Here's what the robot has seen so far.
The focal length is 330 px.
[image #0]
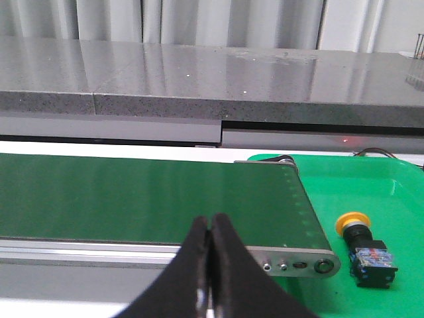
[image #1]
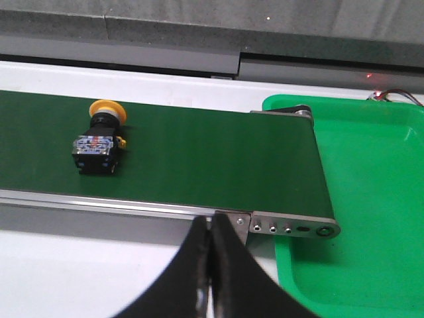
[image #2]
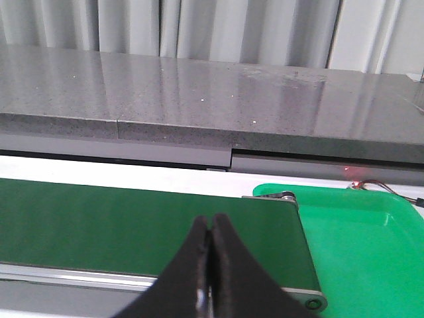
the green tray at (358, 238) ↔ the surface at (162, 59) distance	84 cm
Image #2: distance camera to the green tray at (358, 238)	50 cm
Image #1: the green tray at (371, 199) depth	40 cm
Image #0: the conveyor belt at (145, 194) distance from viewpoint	34 cm
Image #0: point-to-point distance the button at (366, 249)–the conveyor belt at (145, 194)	23 cm
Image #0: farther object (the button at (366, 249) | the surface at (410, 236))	the surface at (410, 236)
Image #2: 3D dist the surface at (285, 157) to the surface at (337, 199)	14 cm
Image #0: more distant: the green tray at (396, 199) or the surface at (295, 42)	the surface at (295, 42)
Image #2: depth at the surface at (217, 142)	63 cm
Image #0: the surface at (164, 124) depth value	59 cm
